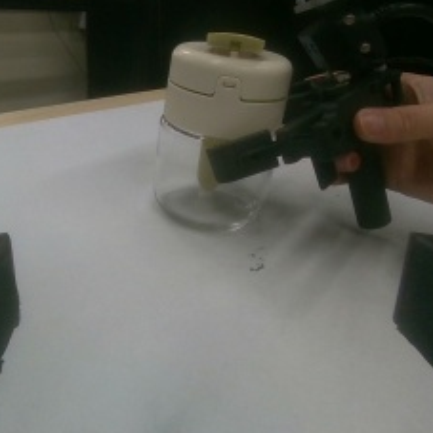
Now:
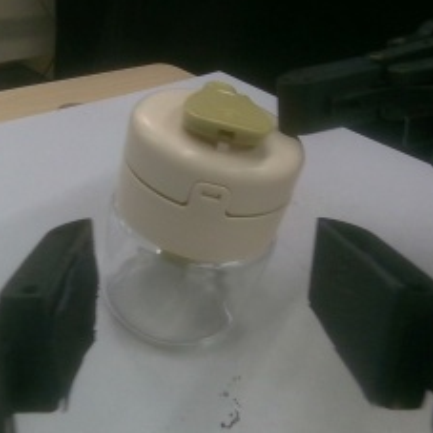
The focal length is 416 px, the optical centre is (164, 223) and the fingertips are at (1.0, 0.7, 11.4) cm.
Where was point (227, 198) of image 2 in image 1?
[240, 87]
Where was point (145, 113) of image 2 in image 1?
[184, 48]
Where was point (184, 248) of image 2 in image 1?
[215, 130]
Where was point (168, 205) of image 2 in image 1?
[202, 98]
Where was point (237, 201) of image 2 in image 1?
[247, 89]
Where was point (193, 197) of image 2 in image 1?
[217, 88]
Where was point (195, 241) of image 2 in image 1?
[222, 123]
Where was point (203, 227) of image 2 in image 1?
[226, 112]
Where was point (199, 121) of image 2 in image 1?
[217, 37]
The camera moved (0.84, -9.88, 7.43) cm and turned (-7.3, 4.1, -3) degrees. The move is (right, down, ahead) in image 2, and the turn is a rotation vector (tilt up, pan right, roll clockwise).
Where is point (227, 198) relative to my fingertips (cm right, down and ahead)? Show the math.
In image 1: (240, 87)
Lens distortion: small
Without the rotation = (240, 87) rotated by (7.3, -4.1, 3) degrees = (221, 31)
Parallax in y = 31 − 198 = -167 px
Pixels from centre = 31 − 223 = -192 px
Depth = (focal length × move down − pixels from centre × move ahead) / parallax = (416 × (-9.88) − (-192) × 7.43) / (-167) = (-4110.08 − (-1426.56)) / (-167) = -2683.52 / (-167) = 16.1 cm
Right of the camera = (x − centre x) × depth / focal length = (227 − 164) × 16.1 / 416 = 2.4 cm
Down from the camera = (y − centre y) × depth / focal length = (198 − 223) × 16.1 / 416 = -1.0 cm
From the fingertips = (right, down, depth) − fingertips = (2.4, -1.0, 16.1) − (1.0, 0.7, 11.4) = (1.4, -1.7, 4.7) cm
Between the fingers? no
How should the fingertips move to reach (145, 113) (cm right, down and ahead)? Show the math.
In image 1: (184, 48)
Lens distortion: small
Without the rotation = (184, 48) rotated by (7.3, -4.1, 3) degrees = (166, -17)
Parallax in y = -17 − 113 = -130 px
Pixels from centre = -17 − 223 = -240 px
Depth = (focal length × move down − pixels from centre × move ahead) / parallax = (416 × (-9.88) − (-240) × 7.43) / (-130) = (-4110.08 − (-1783.2)) / (-130) = -2326.88 / (-130) = 17.9 cm
Right of the camera = (x − centre x) × depth / focal length = (145 − 164) × 17.9 / 416 = -0.8 cm
Down from the camera = (y − centre y) × depth / focal length = (113 − 223) × 17.9 / 416 = -4.7 cm
From the fingertips = (right, down, depth) − fingertips = (-0.8, -4.7, 17.9) − (1.0, 0.7, 11.4) = (-1.8, -5.4, 6.5) cm
Between the fingers? no
